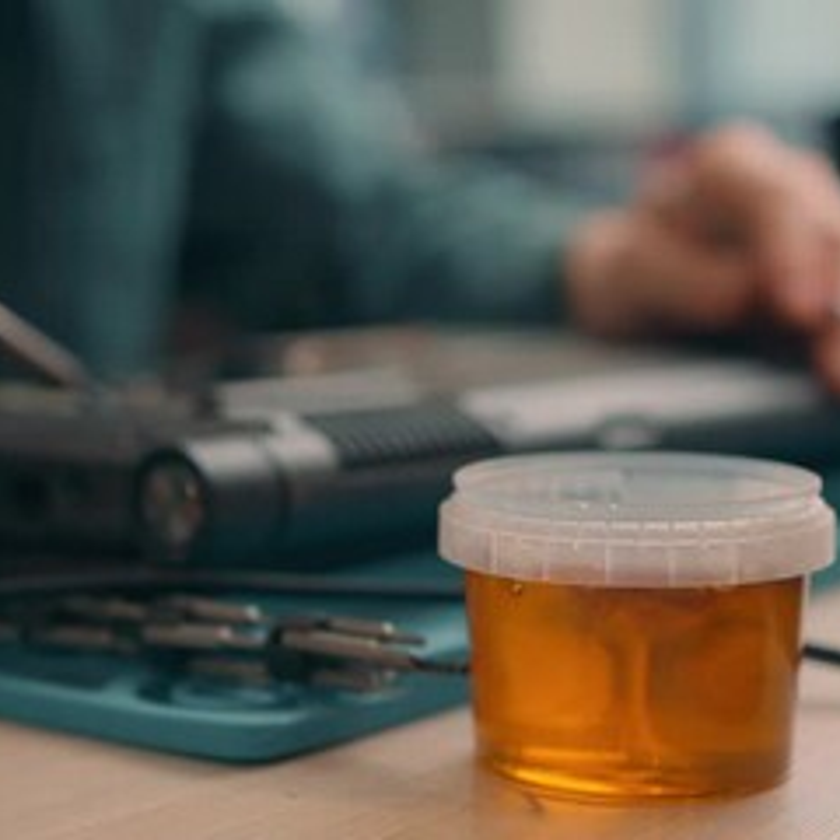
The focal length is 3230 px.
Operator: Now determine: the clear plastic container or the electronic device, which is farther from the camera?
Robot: The electronic device
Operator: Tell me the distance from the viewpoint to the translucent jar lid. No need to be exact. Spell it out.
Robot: Fifty-nine centimetres
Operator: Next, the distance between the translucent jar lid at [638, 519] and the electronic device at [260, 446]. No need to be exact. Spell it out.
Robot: Thirteen centimetres
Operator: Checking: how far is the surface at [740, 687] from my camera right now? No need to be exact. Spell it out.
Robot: Sixty centimetres
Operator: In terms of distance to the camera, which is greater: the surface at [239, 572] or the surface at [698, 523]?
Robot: The surface at [239, 572]
